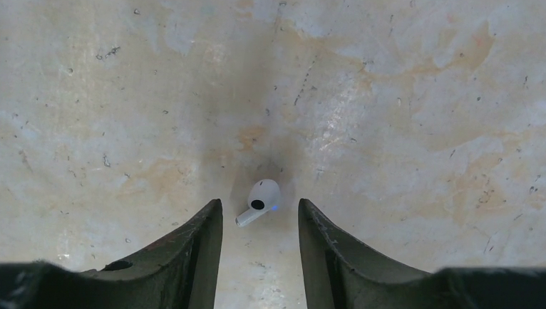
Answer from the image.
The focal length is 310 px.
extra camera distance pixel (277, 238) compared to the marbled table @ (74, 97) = 1.3 inches.
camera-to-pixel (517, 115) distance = 6.2 inches.
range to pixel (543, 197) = 6.8 inches.
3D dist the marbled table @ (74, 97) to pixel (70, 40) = 1.0 inches.
